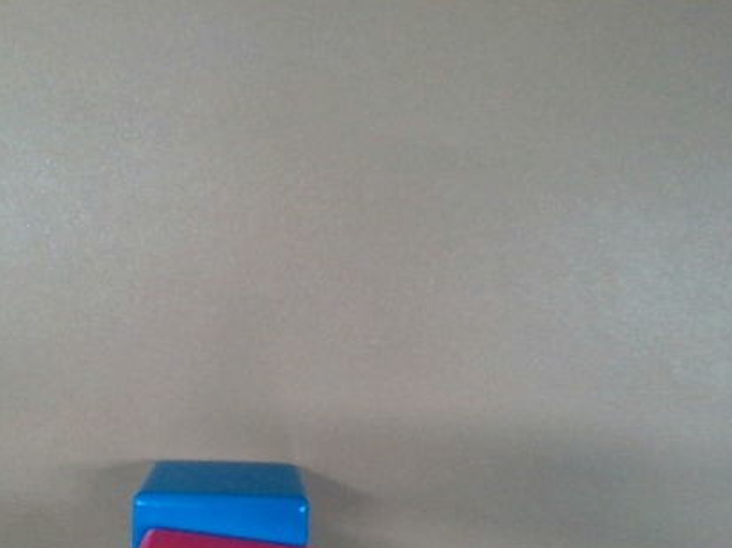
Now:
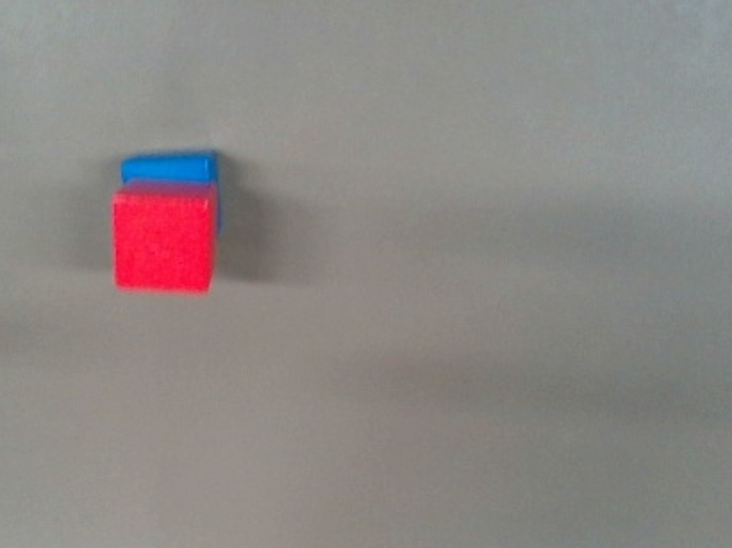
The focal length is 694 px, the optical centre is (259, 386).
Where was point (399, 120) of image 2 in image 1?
[613, 448]
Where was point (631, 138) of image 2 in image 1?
out of view
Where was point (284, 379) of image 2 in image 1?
out of view
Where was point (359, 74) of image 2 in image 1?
[554, 370]
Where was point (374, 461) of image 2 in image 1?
out of view
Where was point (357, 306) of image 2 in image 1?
out of view
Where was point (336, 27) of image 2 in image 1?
[522, 295]
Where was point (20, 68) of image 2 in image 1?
out of view
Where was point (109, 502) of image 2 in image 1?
out of view
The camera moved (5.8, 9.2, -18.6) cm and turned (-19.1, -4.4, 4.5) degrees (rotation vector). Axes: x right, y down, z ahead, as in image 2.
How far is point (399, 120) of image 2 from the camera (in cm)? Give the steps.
In image 1: (613, 448)
Lens distortion: small
Corrected for the turn = (613, 448) rotated by (19.1, 4.4, -4.5) degrees = (692, 178)
Shift in x = 692 - 399 = 293 px
Pixels from centre = 692 - 259 = 433 px
Depth = (focal length · move right - pixels from centre · move ahead) / shift = (694 · 5.8 - 433 · (-18.6)) / 293 = (4025.2 - (-8053.8)) / 293 = 12079 / 293 = 41.2 cm
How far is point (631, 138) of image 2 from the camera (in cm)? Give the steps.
In image 1: out of view, so can't triangulate
Estimated depth ≈ 40.7 cm
